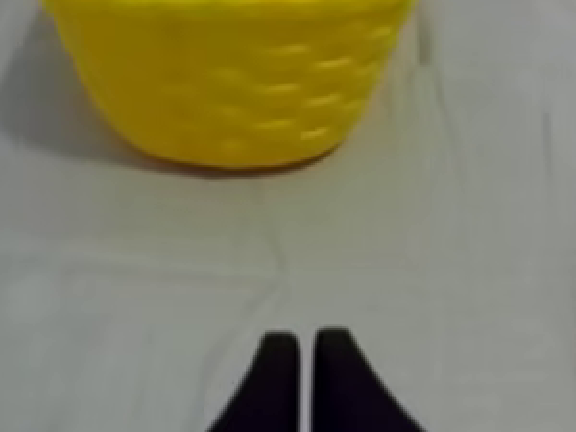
depth of the basket at <235, 64>
If it isn't there, say "None". 34.2 cm
I want to know how far the point at <465, 290> is from the point at <394, 8>. 14.1 cm
